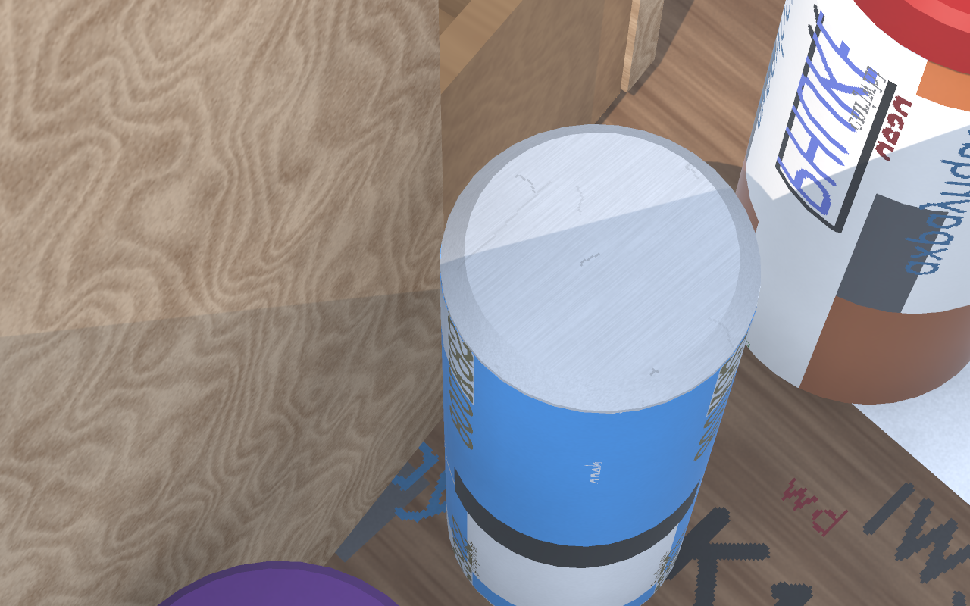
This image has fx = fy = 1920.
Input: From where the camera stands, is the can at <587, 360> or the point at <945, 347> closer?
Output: Closer: the can at <587, 360>
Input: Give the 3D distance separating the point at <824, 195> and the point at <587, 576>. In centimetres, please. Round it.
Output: Around 9 centimetres.
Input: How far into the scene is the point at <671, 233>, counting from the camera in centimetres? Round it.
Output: Maybe 31 centimetres.
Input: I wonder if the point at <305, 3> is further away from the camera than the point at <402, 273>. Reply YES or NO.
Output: NO.
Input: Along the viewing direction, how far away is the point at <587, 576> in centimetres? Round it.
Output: That's 38 centimetres.
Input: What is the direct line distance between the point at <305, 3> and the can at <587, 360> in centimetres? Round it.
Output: Straight line: 8 centimetres.
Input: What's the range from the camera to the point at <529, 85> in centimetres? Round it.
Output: Roughly 41 centimetres.
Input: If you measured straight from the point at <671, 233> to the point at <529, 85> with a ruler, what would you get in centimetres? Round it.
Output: I get 10 centimetres.
